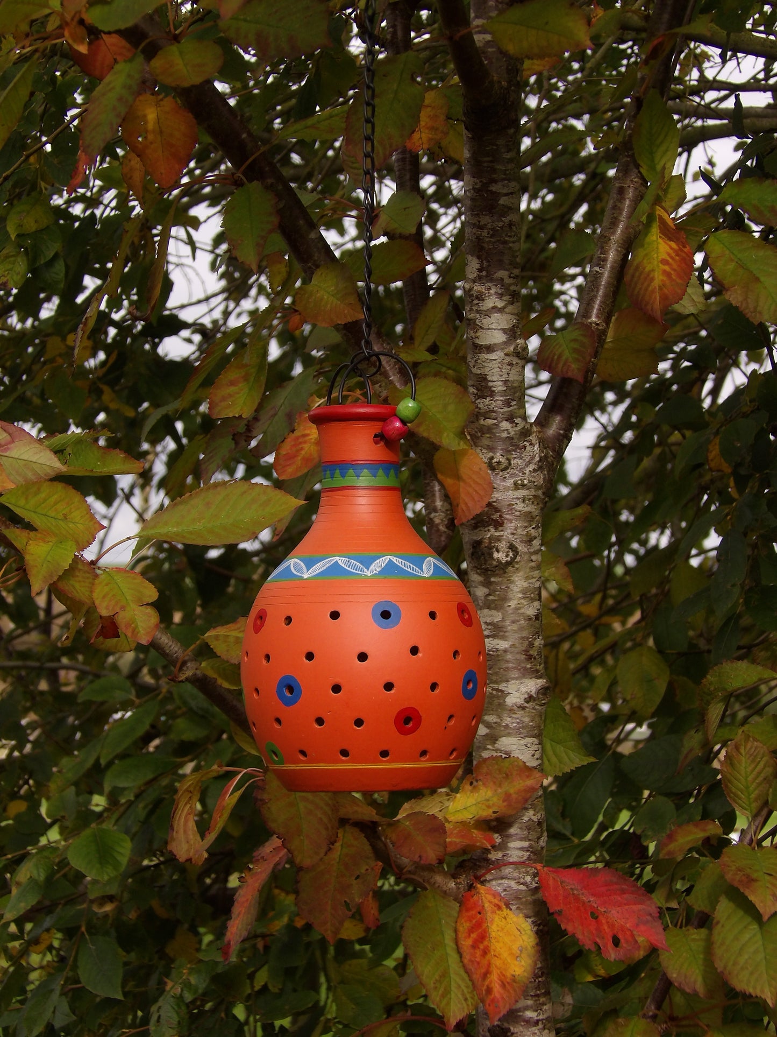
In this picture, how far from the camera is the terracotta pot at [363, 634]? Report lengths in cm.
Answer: 99.0
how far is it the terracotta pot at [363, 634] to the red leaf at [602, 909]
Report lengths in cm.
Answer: 25.0
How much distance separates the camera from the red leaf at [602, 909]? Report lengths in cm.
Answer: 105.9
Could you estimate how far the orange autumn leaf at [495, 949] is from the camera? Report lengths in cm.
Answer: 104.7
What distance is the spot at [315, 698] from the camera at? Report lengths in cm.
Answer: 98.9
